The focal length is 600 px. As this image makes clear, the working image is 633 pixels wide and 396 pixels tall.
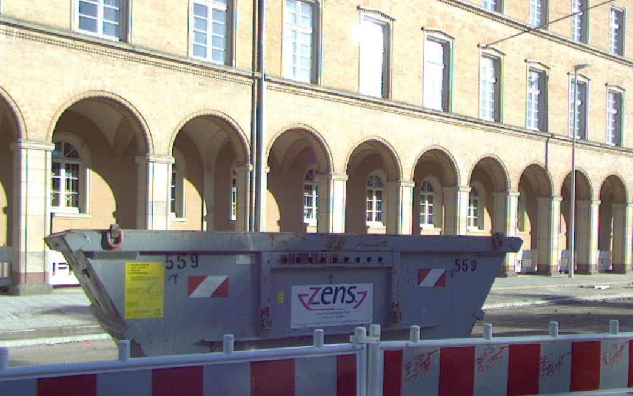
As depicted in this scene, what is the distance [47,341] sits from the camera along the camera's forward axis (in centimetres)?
938

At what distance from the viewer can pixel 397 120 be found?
69.4 ft

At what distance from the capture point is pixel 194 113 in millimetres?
16648

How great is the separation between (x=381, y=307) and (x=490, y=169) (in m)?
21.7

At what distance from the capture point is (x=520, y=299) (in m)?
17.7

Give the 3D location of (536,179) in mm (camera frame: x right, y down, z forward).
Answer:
(9728, -745, 26907)

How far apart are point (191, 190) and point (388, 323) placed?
51.8 ft

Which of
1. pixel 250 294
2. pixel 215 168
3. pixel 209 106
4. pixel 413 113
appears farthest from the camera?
pixel 413 113

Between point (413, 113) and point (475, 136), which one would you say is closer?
point (413, 113)

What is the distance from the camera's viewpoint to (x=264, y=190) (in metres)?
21.4

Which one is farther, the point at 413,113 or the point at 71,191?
the point at 413,113

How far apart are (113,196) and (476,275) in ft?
49.1

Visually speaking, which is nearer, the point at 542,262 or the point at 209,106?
the point at 209,106

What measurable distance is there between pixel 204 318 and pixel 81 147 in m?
15.0

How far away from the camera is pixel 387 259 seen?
462cm

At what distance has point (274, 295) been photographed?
419 cm

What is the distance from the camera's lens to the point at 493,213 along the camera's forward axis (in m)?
25.0

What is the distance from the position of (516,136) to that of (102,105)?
54.5 ft

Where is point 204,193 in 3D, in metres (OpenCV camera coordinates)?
(-3.77, -0.15, 19.88)

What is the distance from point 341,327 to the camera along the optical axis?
4.42 m

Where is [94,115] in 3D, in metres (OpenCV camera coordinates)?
(-6.53, -2.31, 17.56)

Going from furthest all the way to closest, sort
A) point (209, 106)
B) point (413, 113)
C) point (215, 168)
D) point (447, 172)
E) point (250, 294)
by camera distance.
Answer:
point (447, 172), point (413, 113), point (215, 168), point (209, 106), point (250, 294)

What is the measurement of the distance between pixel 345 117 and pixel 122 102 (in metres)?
7.39
